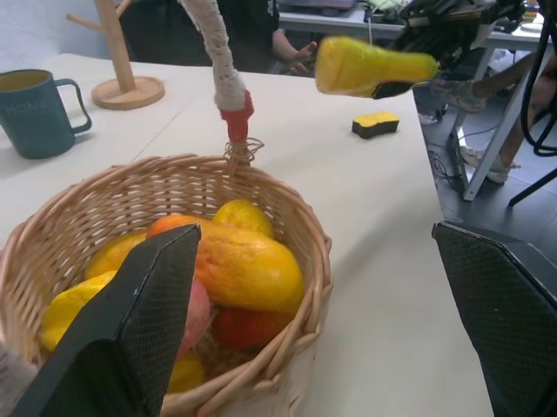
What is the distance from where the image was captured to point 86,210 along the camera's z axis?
27.5 centimetres

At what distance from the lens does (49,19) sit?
75.5cm

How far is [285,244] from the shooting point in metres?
0.26

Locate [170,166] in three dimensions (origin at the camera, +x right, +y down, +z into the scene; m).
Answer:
(-0.090, -0.037, 0.286)

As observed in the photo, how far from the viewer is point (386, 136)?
540 millimetres

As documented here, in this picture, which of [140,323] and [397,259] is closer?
[140,323]

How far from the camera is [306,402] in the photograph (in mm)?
233

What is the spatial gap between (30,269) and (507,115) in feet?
4.95

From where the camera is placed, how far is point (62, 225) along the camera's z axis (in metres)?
0.25

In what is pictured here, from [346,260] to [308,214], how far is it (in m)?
0.13

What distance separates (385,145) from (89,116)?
0.46 meters

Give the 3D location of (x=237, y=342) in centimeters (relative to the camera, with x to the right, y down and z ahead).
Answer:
(-2.7, 8.8, 22.5)

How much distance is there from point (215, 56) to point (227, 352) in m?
0.19

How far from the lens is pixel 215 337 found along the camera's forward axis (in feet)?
0.77

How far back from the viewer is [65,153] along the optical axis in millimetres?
489

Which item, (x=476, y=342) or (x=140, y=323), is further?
(x=476, y=342)

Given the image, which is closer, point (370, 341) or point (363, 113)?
point (370, 341)

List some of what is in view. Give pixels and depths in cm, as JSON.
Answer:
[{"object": "small sponge", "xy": [374, 124], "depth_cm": 52.7}]
